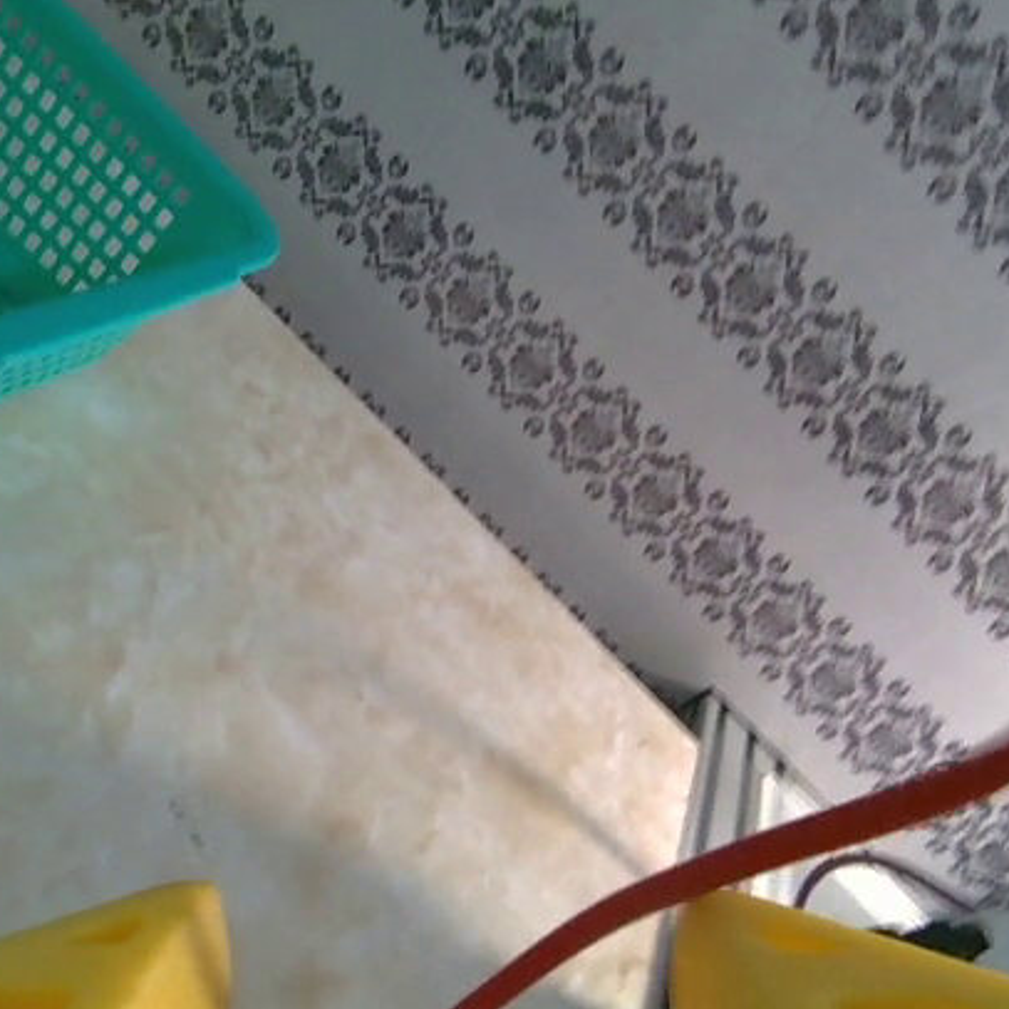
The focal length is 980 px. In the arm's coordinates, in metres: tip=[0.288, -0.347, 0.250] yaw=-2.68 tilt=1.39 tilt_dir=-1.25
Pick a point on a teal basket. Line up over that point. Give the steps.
Teal basket: at (75, 214)
Spot straight below the gripper: below the image
Offset right in the image ≈ -0.093 m
Offset up in the image ≈ 0.407 m
Image right, in the arm's axes = (cos(yaw), sin(yaw)) = (cos(-2.68), sin(-2.68)) = (-0.895, -0.445)
Image up, in the arm's axes = (-sin(yaw), cos(yaw)) = (0.445, -0.895)
Move = offset right · image right + offset up · image up = -0.093 · (-0.895, -0.445) + 0.407 · (0.445, -0.895) = (0.264, -0.323) m
New position = tip + move = (0.288, -0.347) + (0.264, -0.323) = (0.552, -0.670) m
Length of the move = √(0.264² + (-0.323)²) = 0.417 m
Lined up already (within 0.02 m)? 0.417 ≥ 0.02, so no
